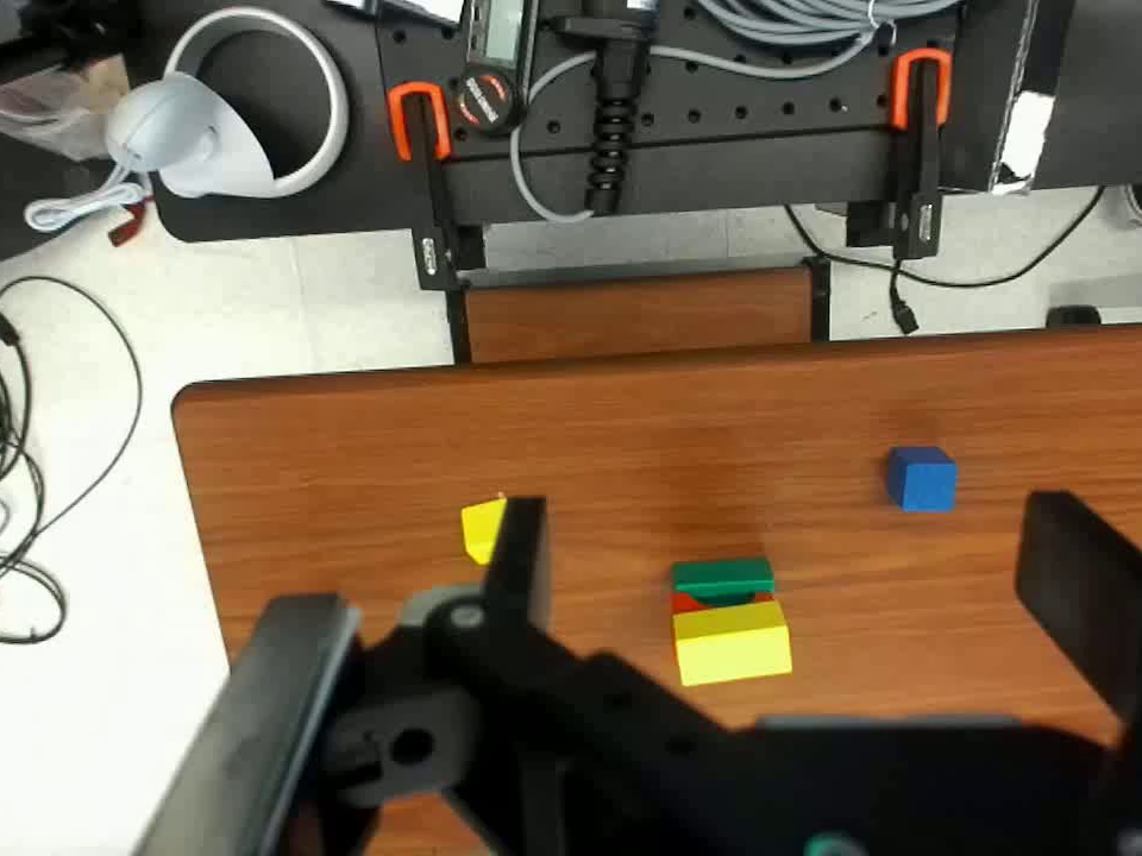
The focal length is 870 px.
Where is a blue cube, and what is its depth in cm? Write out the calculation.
Pixel: (923, 471)
Edge pixels: (886, 479), (955, 479)
Size in the image = 955 - 886 = 69 px
Real size ≈ 3.9 cm
Depth = focal length * real size / size in the image = 870 * 3.9 / 69 = 49.2 cm
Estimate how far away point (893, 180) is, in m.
0.529
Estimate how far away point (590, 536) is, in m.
0.545
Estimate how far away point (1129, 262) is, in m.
1.258
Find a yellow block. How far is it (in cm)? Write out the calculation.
Pixel: (733, 637)
Edge pixels: (677, 650), (788, 635)
Size in the image = sqrt((788 - 677)^2 + (650 - 635)^2) = 112 px
Real size ≈ 6.3 cm
Depth = focal length * real size / size in the image = 870 * 6.3 / 112 = 48.9 cm
